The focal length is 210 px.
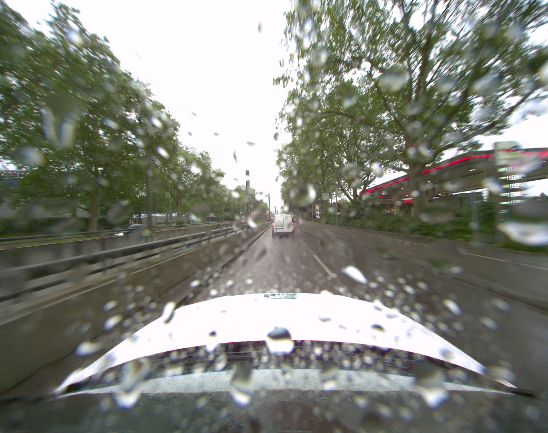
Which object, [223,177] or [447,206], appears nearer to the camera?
[447,206]

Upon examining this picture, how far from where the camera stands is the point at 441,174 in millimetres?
20276

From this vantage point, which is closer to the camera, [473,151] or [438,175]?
[473,151]

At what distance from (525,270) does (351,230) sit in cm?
1389

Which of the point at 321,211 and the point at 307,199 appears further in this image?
the point at 307,199

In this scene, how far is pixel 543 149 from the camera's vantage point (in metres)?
15.0

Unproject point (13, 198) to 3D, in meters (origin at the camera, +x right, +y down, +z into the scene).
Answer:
(-26.61, -1.69, 20.67)

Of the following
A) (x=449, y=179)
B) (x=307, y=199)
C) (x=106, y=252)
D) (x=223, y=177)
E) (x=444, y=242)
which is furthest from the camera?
(x=307, y=199)

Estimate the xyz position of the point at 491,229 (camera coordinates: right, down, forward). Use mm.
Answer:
(9962, 669, 9585)

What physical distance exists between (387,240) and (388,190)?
2469 cm

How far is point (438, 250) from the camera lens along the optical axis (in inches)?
302

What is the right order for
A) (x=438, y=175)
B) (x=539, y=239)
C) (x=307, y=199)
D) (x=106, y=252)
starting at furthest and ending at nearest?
(x=307, y=199)
(x=438, y=175)
(x=106, y=252)
(x=539, y=239)

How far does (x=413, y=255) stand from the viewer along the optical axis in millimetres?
7176

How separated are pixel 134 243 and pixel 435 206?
1337 inches

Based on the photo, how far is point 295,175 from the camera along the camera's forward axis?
124 feet

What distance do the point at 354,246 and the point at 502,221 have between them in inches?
235

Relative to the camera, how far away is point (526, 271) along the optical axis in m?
4.74

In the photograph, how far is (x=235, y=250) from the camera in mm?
8688

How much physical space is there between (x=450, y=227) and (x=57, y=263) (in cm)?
1885

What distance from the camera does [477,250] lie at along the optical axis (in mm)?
7235

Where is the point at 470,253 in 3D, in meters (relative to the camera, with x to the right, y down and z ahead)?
(6.43, 1.26, 6.84)

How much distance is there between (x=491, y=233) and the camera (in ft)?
31.1

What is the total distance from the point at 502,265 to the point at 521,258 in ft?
3.90
